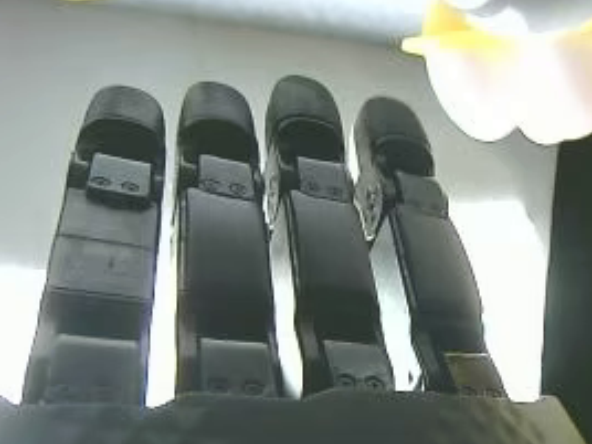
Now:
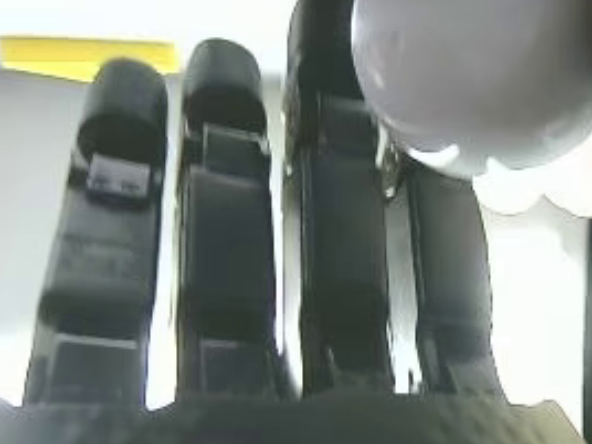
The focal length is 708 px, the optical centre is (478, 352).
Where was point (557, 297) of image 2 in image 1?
[525, 256]
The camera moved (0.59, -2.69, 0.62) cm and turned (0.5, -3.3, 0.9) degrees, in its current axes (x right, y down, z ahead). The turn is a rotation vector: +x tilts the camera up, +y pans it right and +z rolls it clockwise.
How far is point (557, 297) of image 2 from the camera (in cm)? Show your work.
In image 1: (525, 256)
Lens distortion: small
With the camera's turn undone = (525, 256) rotated by (-0.5, 3.3, -0.9) degrees = (565, 261)
Parallax in y = 261 - 297 = -36 px
Pixels from centre = 261 - 352 = -91 px
Depth = (focal length * move down - pixels from centre * move ahead) / parallax = (708 * (-2.69) - (-91) * 0.62) / (-36) = (-1904.52 - (-56.42)) / (-36) = -1848.1 / (-36) = 51.3 cm
